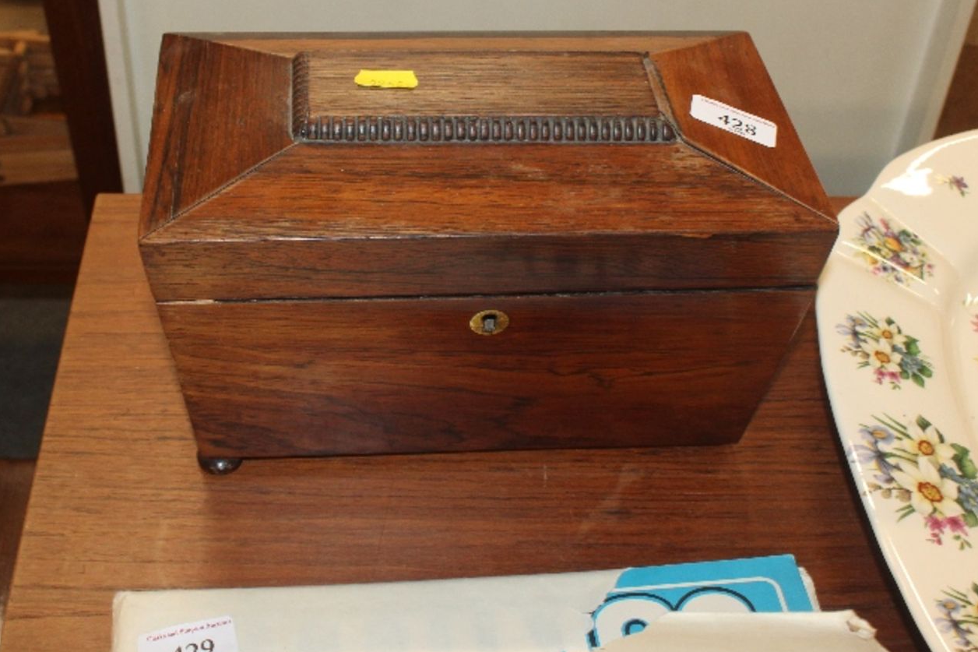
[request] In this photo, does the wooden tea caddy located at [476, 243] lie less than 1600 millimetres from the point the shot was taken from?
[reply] Yes
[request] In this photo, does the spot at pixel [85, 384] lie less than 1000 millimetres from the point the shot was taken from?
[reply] Yes
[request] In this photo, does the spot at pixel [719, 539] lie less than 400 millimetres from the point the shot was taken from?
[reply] No
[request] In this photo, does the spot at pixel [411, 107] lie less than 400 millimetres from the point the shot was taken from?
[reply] No
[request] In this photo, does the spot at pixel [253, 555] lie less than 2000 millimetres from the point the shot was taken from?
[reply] Yes
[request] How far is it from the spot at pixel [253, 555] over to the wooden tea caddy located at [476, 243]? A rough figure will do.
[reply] The distance is about 19 centimetres.
